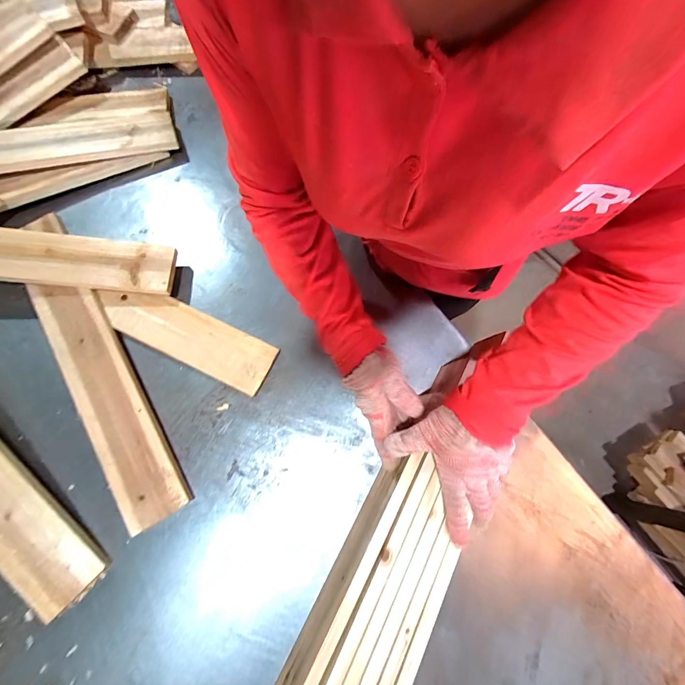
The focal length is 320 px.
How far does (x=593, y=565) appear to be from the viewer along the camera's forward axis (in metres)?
0.420

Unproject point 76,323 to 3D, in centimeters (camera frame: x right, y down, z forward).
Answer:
(-38.5, -2.7, 46.1)

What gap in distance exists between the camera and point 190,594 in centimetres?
39.7

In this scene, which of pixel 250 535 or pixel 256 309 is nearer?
pixel 250 535

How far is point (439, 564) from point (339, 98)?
0.429m

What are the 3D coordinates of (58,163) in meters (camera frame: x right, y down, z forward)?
(-0.487, -0.307, 0.545)

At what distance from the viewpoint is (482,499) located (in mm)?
343

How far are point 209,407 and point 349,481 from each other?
227mm

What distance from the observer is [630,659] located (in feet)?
1.276

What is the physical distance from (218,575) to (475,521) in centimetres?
32.7

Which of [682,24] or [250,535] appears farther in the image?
[250,535]

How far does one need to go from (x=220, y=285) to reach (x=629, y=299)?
0.517 metres

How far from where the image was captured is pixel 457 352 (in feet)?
1.660

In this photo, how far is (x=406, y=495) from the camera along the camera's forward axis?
0.365 metres

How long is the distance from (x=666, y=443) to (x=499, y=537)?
957 mm

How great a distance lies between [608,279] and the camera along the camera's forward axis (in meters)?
0.281

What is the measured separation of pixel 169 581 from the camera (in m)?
0.400

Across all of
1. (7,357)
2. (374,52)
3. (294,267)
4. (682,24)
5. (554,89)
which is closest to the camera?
(682,24)

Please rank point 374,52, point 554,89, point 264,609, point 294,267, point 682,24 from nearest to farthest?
point 682,24, point 554,89, point 374,52, point 294,267, point 264,609

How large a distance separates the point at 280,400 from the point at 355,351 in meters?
0.175

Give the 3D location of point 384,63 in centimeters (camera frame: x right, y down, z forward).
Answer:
(2.2, -14.9, 17.0)

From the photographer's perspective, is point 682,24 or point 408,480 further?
point 408,480

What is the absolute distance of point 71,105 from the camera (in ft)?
1.938
